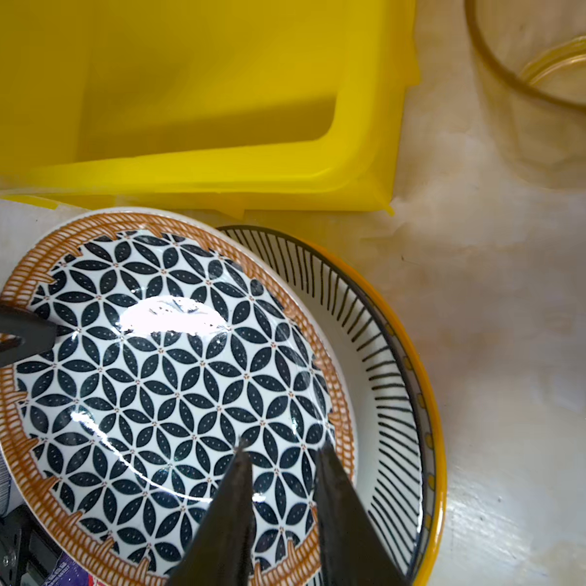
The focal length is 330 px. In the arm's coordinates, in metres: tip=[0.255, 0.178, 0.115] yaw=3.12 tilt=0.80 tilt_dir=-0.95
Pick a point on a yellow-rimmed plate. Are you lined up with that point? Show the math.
Yellow-rimmed plate: at (437, 471)
Going straight down, the gripper lands at: (360, 410)
Offset right in the image ~ 0.033 m
Offset up in the image ~ -0.017 m
Image right, in the arm's axes = (cos(yaw), sin(yaw)) = (cos(3.12), sin(3.12)) = (-1.000, 0.022)
Image up, in the arm's axes = (-sin(yaw), cos(yaw)) = (-0.022, -1.000)
Move = offset right * image right + offset up * image up = 0.033 * (-1.000, 0.022) + (-0.017) * (-0.022, -1.000) = (-0.033, 0.018) m
New position = tip + move = (0.255, 0.178) + (-0.033, 0.018) = (0.222, 0.196) m
Distance to move = sqrt((-0.033)**2 + 0.018**2) = 0.038 m
Lined up (within 0.02 m)? 0.038 >= 0.02, so no
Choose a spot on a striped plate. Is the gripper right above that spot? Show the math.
Striped plate: at (385, 365)
Going straight down, the gripper lands at: (360, 410)
Offset right in the image ~ 0.016 m
Offset up in the image ~ 0.022 m
Image right, in the arm's axes = (cos(yaw), sin(yaw)) = (cos(3.12), sin(3.12)) = (-1.000, 0.022)
Image up, in the arm's axes = (-sin(yaw), cos(yaw)) = (-0.022, -1.000)
Move = offset right * image right + offset up * image up = 0.016 * (-1.000, 0.022) + 0.022 * (-0.022, -1.000) = (-0.016, -0.022) m
New position = tip + move = (0.255, 0.178) + (-0.016, -0.022) = (0.239, 0.156) m
Distance to move = sqrt((-0.016)**2 + (-0.022)**2) = 0.027 m
Lined up (within 0.02 m)? 0.027 >= 0.02, so no
